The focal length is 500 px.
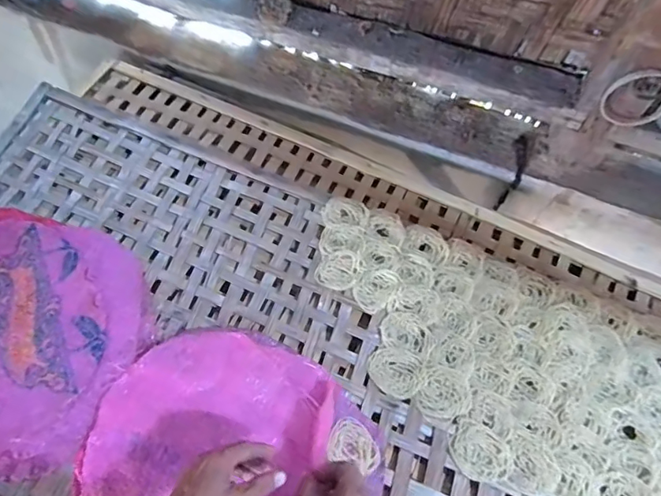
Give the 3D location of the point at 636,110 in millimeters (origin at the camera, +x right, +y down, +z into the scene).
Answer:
(446, -201, 812)

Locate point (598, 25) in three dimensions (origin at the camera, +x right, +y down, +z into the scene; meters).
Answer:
(0.392, -0.329, 0.816)

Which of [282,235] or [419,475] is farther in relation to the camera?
[282,235]

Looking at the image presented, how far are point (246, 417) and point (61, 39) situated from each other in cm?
84.9

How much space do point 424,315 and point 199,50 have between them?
26.12 inches

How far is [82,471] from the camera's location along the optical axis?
557 millimetres

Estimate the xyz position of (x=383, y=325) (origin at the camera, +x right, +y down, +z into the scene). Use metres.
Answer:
(0.074, 0.113, 0.731)

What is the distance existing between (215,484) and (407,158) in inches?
25.52

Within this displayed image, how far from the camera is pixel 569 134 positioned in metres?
0.869

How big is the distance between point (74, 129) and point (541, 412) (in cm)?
84.9

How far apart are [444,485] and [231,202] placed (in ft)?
1.688

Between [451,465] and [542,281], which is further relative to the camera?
[542,281]

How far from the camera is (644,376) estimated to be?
743 mm

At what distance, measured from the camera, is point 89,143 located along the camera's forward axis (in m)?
0.823

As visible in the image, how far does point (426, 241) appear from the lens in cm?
80.5

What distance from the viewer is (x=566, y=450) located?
2.194 feet

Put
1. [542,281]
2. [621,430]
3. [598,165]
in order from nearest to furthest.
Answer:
[621,430]
[542,281]
[598,165]

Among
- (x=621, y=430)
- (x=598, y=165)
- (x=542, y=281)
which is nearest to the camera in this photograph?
(x=621, y=430)

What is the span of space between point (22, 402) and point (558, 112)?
89.6cm

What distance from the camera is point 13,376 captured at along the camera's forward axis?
0.602m

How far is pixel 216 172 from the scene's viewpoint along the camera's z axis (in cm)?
83.2

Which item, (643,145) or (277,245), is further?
(643,145)

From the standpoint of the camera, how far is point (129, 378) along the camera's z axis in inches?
24.42
